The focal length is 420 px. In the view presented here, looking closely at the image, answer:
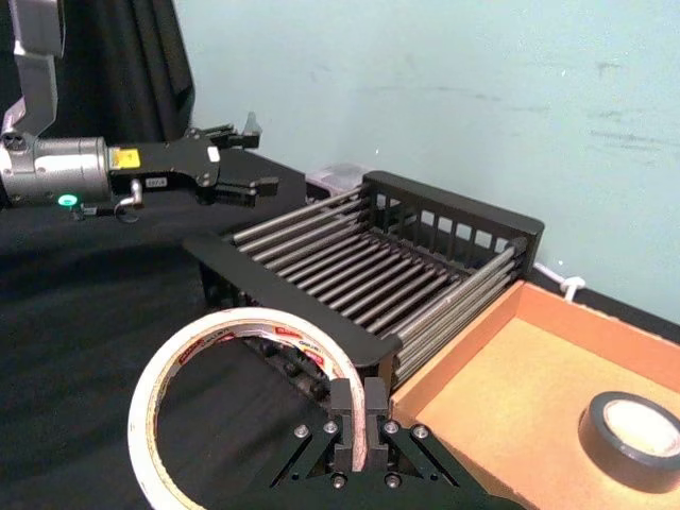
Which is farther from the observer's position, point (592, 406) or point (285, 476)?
point (592, 406)

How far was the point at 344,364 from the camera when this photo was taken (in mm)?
182

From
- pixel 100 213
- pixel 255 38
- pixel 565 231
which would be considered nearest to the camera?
pixel 100 213

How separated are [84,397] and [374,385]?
0.883ft

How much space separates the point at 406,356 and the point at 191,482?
160 millimetres

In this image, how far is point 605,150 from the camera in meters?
0.40

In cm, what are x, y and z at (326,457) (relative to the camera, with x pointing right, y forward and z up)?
(-0.6, 14.6, -6.9)

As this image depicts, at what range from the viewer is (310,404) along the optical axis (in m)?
0.32

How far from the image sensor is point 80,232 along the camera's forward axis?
56.9cm

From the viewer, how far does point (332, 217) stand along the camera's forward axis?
486mm

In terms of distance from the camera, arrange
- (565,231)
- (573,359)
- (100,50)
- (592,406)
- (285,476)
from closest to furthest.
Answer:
(285,476) → (592,406) → (573,359) → (565,231) → (100,50)

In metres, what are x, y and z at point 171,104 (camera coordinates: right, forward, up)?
(-0.403, 0.980, 0.369)

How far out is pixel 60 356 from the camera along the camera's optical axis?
14.24 inches

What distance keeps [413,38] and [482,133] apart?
0.491 feet

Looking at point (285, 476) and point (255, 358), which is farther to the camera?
point (255, 358)

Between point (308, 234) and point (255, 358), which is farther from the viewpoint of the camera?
point (308, 234)

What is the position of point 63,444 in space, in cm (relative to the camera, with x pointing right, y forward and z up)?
(-19.4, 28.7, -12.7)

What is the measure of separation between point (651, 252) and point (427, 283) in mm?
218

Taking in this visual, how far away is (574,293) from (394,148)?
1.002ft

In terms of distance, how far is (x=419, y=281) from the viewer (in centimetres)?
44.0

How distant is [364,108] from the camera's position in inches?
24.28

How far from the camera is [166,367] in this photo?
175 mm

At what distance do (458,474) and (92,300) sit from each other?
0.42 metres
